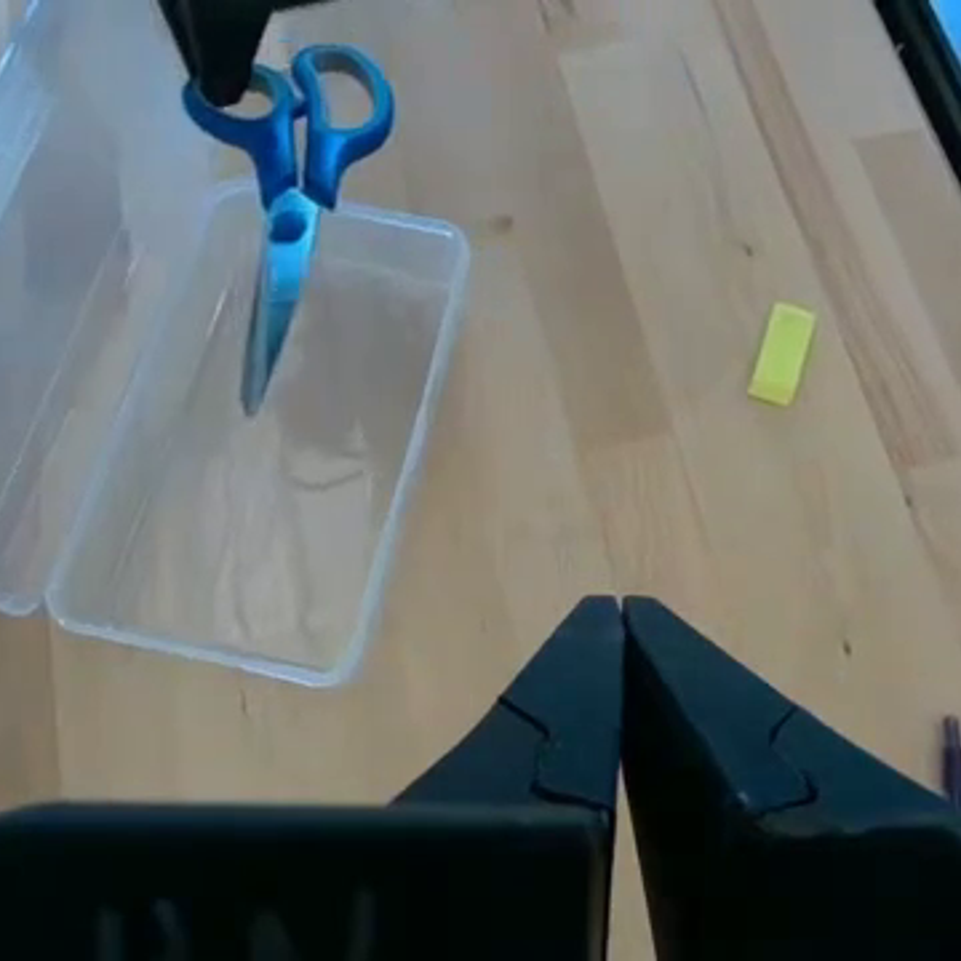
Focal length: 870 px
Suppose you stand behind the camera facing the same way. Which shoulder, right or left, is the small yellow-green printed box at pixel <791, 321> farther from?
left
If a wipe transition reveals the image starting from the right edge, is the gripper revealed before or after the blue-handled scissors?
before
